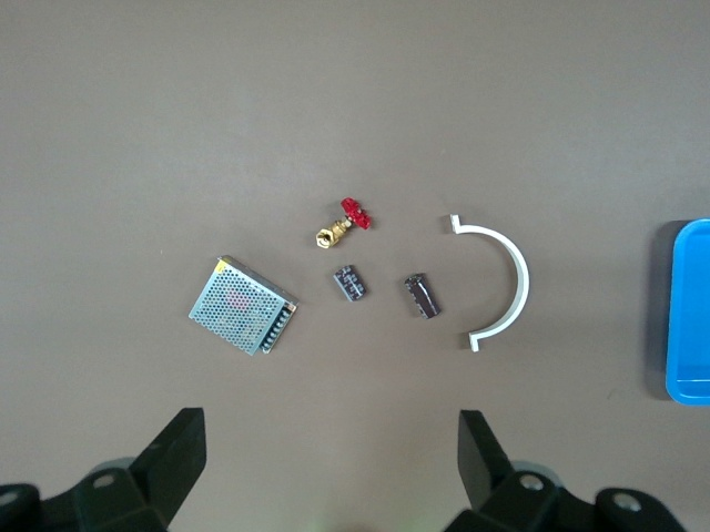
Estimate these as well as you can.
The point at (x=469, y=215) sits 612 millimetres from the camera.
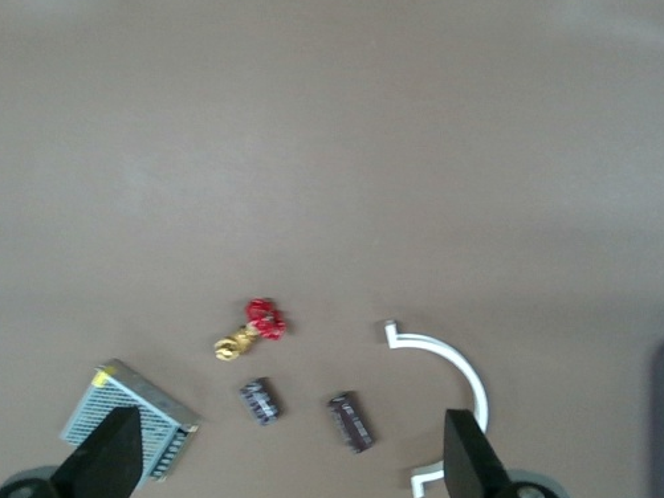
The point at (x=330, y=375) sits 593 millimetres from the camera.
